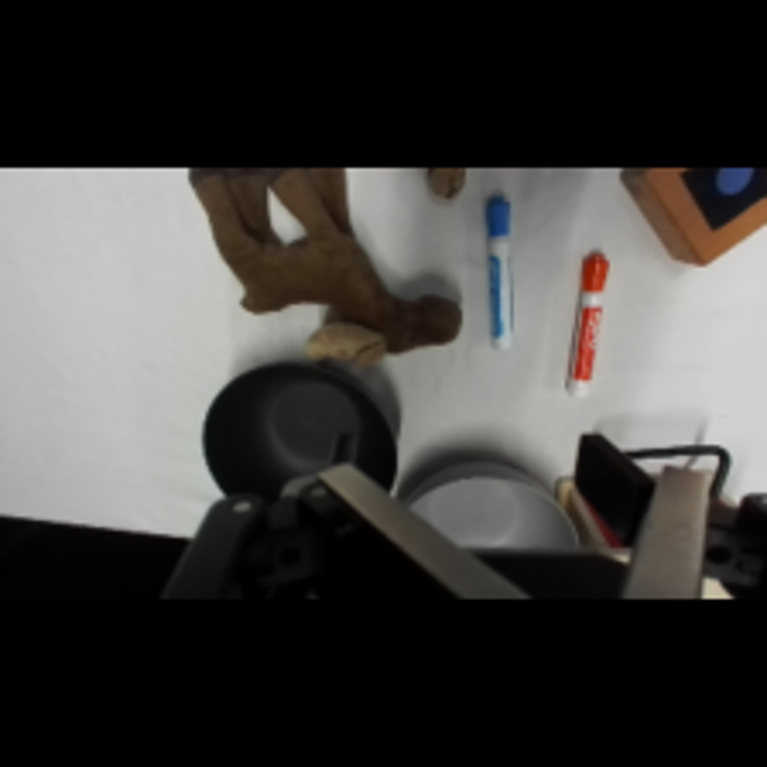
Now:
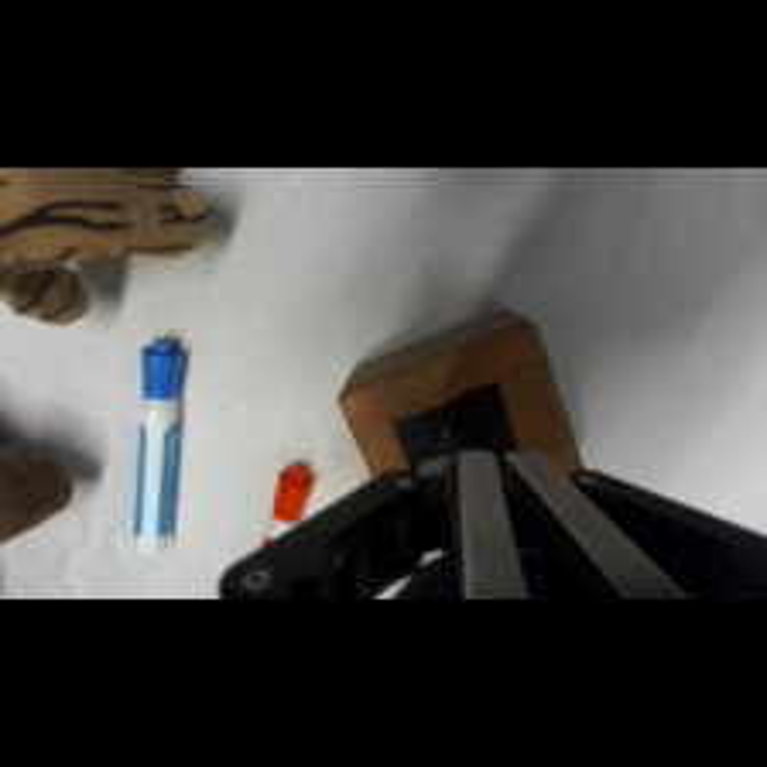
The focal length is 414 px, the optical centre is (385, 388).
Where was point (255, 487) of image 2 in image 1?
[563, 282]
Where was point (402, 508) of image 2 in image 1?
out of view
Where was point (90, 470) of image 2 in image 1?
[451, 310]
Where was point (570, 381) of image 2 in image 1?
out of view
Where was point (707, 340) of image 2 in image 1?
out of view
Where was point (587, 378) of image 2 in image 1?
out of view
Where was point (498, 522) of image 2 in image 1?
on the gripper
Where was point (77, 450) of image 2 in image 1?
[441, 298]
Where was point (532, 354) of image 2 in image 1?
out of view
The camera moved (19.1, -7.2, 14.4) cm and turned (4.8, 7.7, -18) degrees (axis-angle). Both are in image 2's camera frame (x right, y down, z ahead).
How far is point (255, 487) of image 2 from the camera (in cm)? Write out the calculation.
Match in image 1: (563, 282)
Lens distortion: small
Without the rotation = (563, 282) rotated by (-4.8, -7.7, 18) degrees = (516, 370)
Disparity in x = 516 - 255 = 261 px
Pixels from centre = 516 - 385 = 131 px
Depth = (focal length × move right - pixels from centre × move ahead) / disparity = (414 × 19.1 - 131 × 14.4) / 261 = (7907.4 - 1886.4) / 261 = 6021 / 261 = 23.1 cm
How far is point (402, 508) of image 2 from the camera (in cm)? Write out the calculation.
Match in image 1: out of view, so can't triangulate
Depth ≈ 10.7 cm
